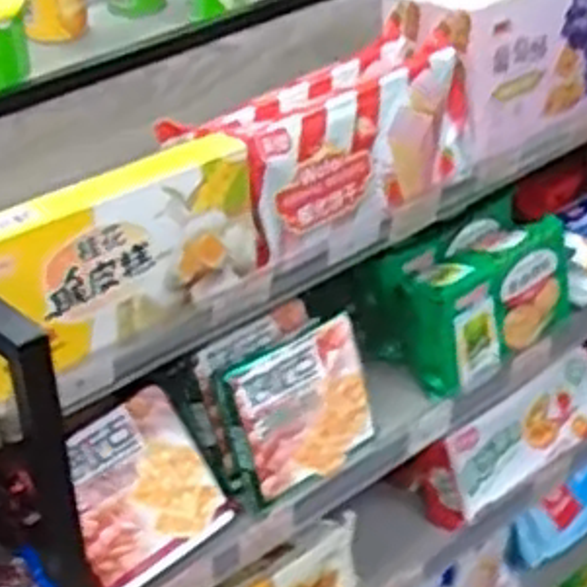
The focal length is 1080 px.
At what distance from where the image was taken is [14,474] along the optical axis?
770 mm

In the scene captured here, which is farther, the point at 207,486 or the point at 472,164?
the point at 472,164

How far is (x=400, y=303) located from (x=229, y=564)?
29.9cm

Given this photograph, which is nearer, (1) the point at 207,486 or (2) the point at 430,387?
(1) the point at 207,486

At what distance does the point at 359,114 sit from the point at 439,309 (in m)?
0.193

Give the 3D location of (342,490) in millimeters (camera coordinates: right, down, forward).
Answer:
(39, 161, 885)

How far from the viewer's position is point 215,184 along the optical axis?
74.3cm

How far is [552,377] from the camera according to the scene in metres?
1.126

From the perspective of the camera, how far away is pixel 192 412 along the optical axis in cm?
84.3

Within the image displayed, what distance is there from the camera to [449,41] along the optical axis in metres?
0.924

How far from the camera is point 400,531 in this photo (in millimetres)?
1065

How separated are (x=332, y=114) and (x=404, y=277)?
0.199 metres

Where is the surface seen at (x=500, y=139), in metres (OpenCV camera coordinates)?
(0.174, -0.129, 0.967)

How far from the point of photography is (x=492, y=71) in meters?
0.933

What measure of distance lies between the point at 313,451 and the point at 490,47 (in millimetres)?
359

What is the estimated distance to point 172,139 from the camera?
793 millimetres

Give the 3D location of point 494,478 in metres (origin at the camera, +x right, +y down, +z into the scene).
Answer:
(0.196, 0.183, 1.086)

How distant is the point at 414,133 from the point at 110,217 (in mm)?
287

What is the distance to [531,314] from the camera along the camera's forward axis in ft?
3.267

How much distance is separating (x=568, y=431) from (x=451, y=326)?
11.05 inches
